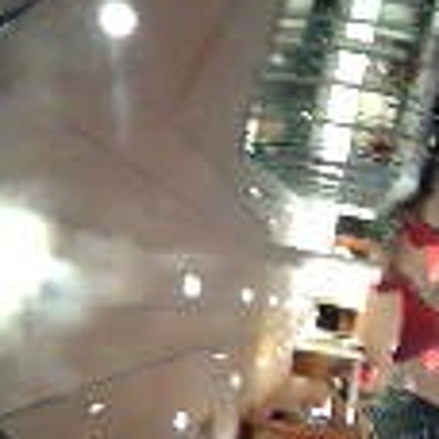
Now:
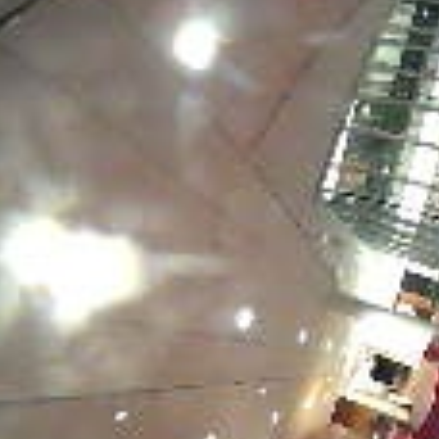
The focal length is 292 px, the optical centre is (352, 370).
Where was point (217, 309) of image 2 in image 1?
[165, 281]
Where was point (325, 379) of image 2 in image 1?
[276, 334]
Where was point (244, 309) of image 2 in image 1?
[190, 277]
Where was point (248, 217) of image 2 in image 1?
[180, 181]
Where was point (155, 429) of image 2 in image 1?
[128, 415]
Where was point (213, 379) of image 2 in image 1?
[172, 353]
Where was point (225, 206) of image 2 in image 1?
[157, 172]
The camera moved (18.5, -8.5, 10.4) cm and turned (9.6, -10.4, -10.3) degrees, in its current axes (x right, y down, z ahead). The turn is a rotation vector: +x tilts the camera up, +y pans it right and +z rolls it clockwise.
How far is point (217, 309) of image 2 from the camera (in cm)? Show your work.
In image 1: (165, 281)
Lens distortion: too large to triangulate
Depth by eye ≈ 304.9 cm
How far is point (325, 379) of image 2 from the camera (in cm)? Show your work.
In image 1: (276, 334)
Lens distortion: small
With the camera's turn undone = (276, 334) rotated by (-9.6, 10.4, 10.3) degrees = (334, 375)
Disparity in x = 334 - 325 = 9 px, too small to triangulate
Depth by eye ≈ 692.1 cm
